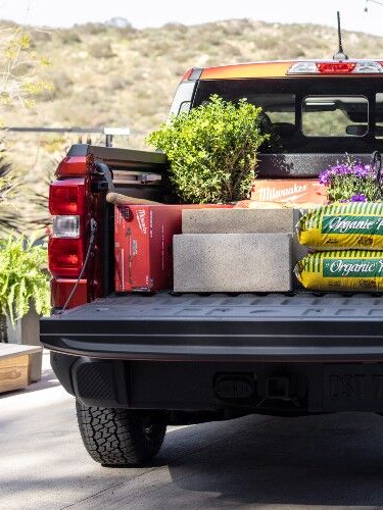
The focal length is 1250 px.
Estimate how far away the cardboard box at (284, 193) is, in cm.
655.9
